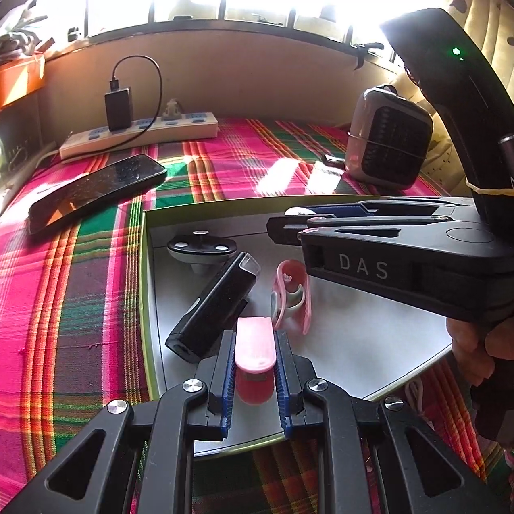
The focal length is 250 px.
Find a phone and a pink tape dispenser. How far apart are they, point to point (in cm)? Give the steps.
Phone: at (128, 177), depth ≈ 22.5 cm
Pink tape dispenser: at (290, 293), depth ≈ 14.8 cm
Offset in the image plane ≈ 19.1 cm
Depth offset = 22.5 - 14.8 = 7.7 cm
Total distance = √(offset in the image plane² + depth offset²) = √(19.1² + 7.7²) = 20.6 cm
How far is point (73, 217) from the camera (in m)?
0.19
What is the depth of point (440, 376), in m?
0.14
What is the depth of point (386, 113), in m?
0.22
